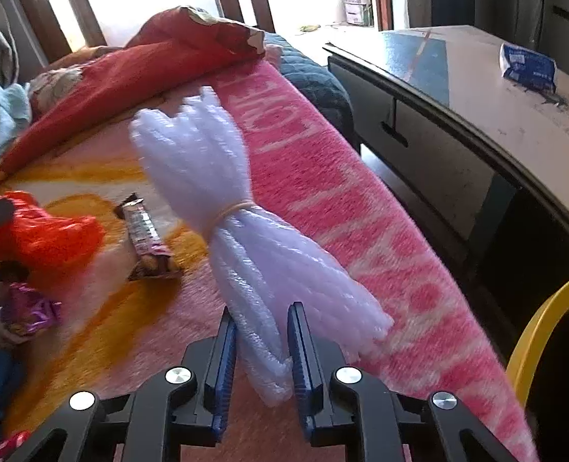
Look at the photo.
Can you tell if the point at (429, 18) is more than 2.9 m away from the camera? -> no
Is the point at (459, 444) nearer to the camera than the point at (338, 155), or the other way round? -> the point at (459, 444)
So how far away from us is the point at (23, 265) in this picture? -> approximately 0.178 m
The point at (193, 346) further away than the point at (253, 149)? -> no
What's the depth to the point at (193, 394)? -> approximately 0.072 m
